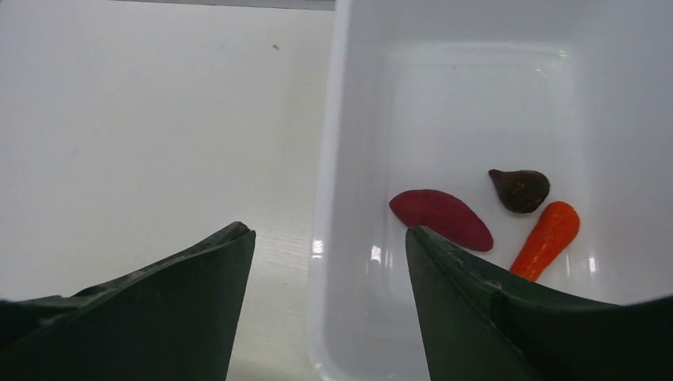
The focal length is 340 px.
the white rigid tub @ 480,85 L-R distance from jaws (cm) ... 19 to the right
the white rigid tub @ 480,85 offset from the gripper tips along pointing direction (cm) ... 30
